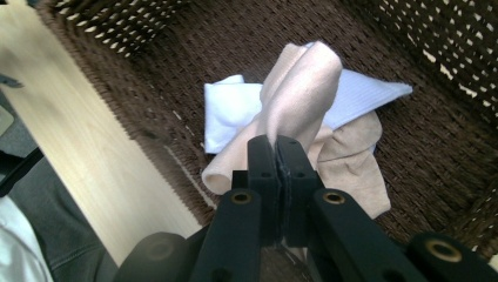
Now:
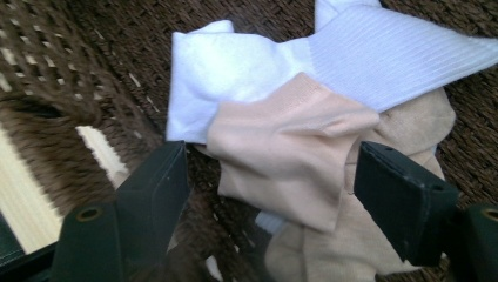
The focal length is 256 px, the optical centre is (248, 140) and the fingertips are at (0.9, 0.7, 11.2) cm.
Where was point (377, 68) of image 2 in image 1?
[332, 102]
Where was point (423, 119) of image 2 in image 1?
[361, 131]
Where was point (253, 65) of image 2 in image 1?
[257, 103]
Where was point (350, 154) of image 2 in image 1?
[321, 155]
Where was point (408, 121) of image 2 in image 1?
[353, 133]
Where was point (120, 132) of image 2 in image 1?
[180, 147]
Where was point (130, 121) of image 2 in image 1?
[185, 141]
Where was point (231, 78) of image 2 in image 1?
[244, 111]
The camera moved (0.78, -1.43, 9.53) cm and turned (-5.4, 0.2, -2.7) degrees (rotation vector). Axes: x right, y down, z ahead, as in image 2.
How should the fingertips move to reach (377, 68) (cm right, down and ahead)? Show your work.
Match in image 1: (332, 102)
Lens distortion: small
Without the rotation = (332, 102) rotated by (5.4, -0.2, 2.7) degrees = (335, 81)
Parallax in x = 335 - 377 = -42 px
Pixels from centre = 335 - 248 = 87 px
Depth = (focal length * move right - pixels from centre * move ahead) / parallax = (256 * 0.78 - 87 * 9.53) / (-42) = (199.68 - 829.11) / (-42) = -629.43 / (-42) = 15.0 cm
Right of the camera = (x - centre x) * depth / focal length = (377 - 248) * 15.0 / 256 = 7.6 cm
Down from the camera = (y - centre y) * depth / focal length = (68 - 140) * 15.0 / 256 = -4.2 cm
From the fingertips = (right, down, depth) - fingertips = (7.6, -4.2, 15.0) - (0.9, 0.7, 11.2) = (6.7, -4.9, 3.8) cm
If I closed now, would that point be between the fingertips? no
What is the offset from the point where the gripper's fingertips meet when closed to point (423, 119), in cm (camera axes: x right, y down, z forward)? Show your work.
Match in image 1: (361, 131)
Lens distortion: small
Without the rotation = (361, 131) rotated by (5.4, -0.2, 2.7) degrees = (362, 112)
Parallax in x = 362 - 423 = -61 px
Pixels from centre = 362 - 248 = 114 px
Depth = (focal length * move right - pixels from centre * move ahead) / parallax = (256 * 0.78 - 114 * 9.53) / (-61) = (199.68 - 1086.42) / (-61) = -886.74 / (-61) = 14.5 cm
Right of the camera = (x - centre x) * depth / focal length = (423 - 248) * 14.5 / 256 = 9.9 cm
Down from the camera = (y - centre y) * depth / focal length = (119 - 140) * 14.5 / 256 = -1.2 cm
From the fingertips = (right, down, depth) - fingertips = (9.9, -1.2, 14.5) - (0.9, 0.7, 11.2) = (9.0, -1.9, 3.3) cm
If I closed now, would that point be between the fingertips? no
